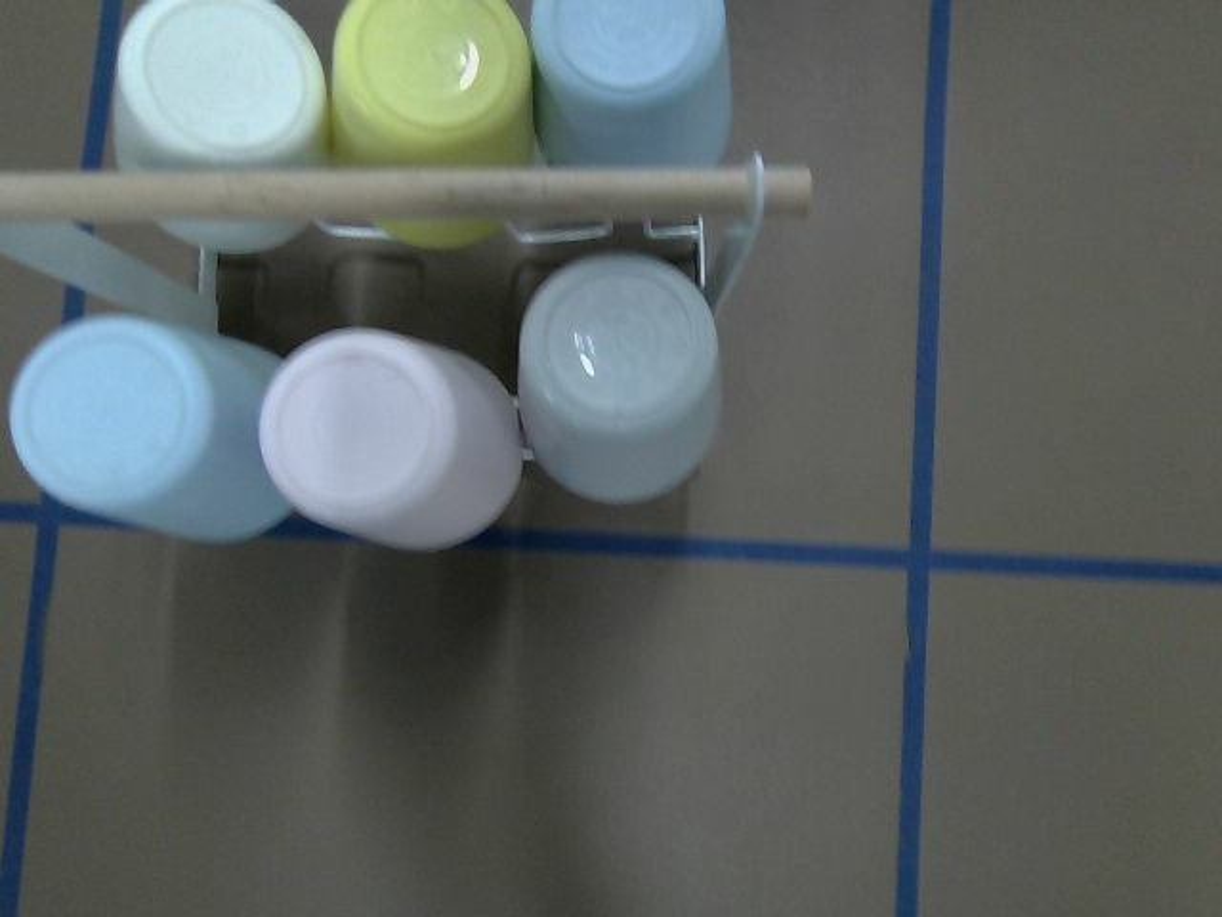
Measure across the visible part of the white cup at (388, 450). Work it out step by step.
Physical span ≈ 5.9 cm
Opposite edges: (362, 535), (423, 342)
Span in the image = sqrt((423 - 362)^2 + (535 - 342)^2) = 202 px
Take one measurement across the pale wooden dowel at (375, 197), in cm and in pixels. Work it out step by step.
Physical span ≈ 1.2 cm
Opposite edges: (375, 171), (376, 218)
Span in the image = sqrt((376 - 375)^2 + (218 - 171)^2) = 47 px
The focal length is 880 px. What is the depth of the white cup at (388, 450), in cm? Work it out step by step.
Depth = focal length * physical span / span in the image = 880 * 5.9 / 202 = 25.7 cm
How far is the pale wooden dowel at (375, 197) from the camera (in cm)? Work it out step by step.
Depth = focal length * physical span / span in the image = 880 * 1.2 / 47 = 22.5 cm
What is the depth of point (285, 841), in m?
0.393
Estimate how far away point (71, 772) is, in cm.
39.5
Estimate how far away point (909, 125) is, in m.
0.421
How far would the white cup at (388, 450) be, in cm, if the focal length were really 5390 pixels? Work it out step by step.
Depth = focal length * physical span / span in the image = 5390 * 5.9 / 202 = 157.4 cm
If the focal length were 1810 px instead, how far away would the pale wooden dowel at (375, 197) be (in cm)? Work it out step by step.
Depth = focal length * physical span / span in the image = 1810 * 1.2 / 47 = 46.2 cm
